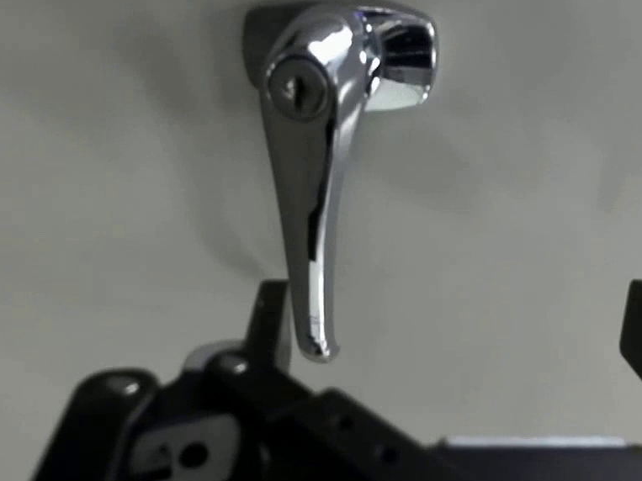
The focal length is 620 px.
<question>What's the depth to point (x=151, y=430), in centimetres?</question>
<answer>about 10.4 cm</answer>
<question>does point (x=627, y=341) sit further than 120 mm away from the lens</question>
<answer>yes</answer>
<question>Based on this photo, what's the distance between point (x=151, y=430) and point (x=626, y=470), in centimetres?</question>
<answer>about 7.4 cm</answer>
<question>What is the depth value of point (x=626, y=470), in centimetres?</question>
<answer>about 8.9 cm</answer>
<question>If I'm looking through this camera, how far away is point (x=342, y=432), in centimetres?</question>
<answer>about 8.9 cm</answer>
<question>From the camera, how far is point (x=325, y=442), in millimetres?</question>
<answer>about 87 mm</answer>
